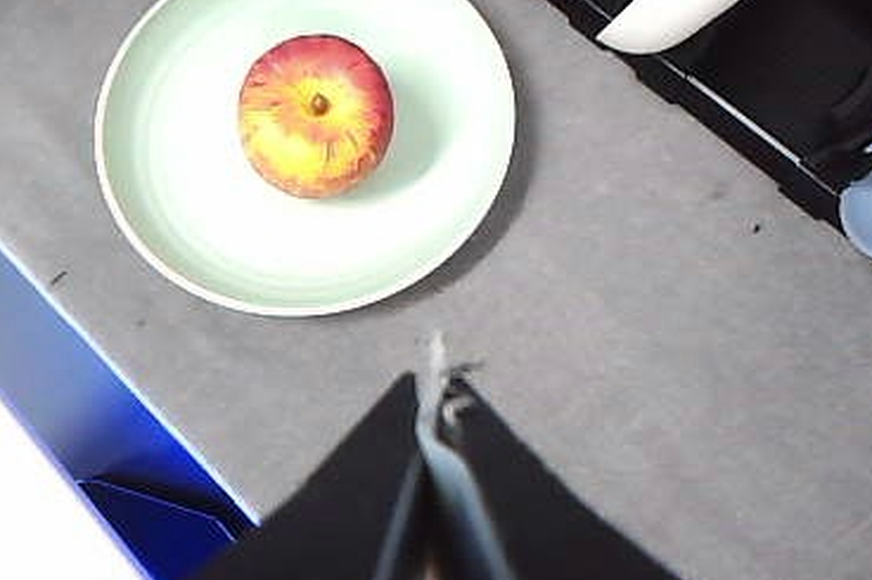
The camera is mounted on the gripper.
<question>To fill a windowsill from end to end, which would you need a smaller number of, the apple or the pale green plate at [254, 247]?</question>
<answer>The pale green plate.</answer>
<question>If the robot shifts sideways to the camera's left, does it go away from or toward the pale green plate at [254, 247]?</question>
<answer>Toward.</answer>
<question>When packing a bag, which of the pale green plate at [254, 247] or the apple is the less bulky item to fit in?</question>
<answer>The apple.</answer>
